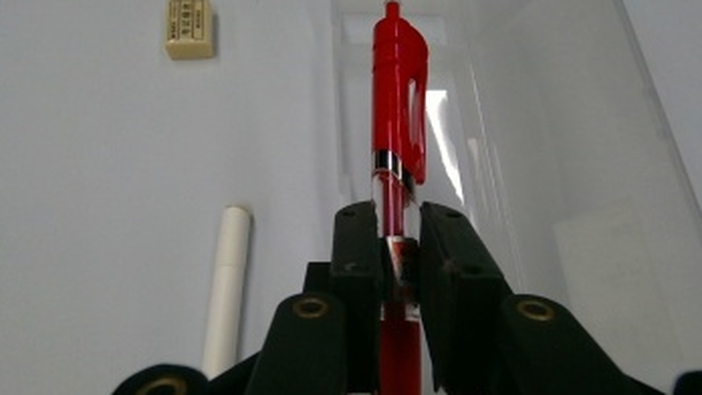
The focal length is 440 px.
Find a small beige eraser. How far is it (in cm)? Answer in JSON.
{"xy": [188, 19], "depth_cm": 23.1}
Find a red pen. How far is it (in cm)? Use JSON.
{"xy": [398, 41], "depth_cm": 10.5}
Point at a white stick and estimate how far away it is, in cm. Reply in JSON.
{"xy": [232, 242], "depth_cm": 19.0}
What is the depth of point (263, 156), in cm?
21.8
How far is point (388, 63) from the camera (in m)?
0.104
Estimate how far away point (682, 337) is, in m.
0.130
